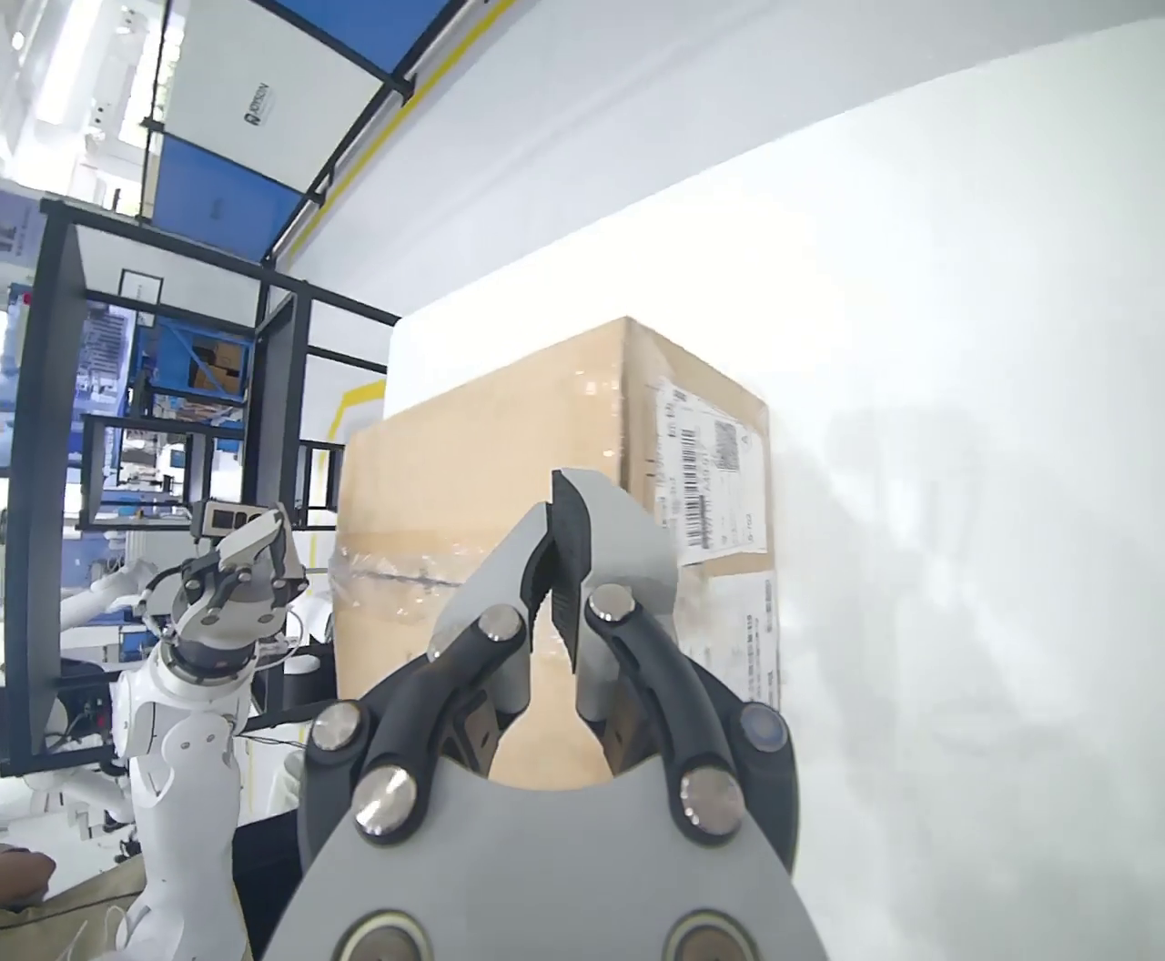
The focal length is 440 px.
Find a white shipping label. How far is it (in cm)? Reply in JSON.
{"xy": [710, 461], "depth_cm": 22.9}
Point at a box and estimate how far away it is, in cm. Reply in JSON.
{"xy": [439, 481], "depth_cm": 27.4}
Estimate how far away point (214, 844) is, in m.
0.38
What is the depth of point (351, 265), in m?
2.41
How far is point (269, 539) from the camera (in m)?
0.31
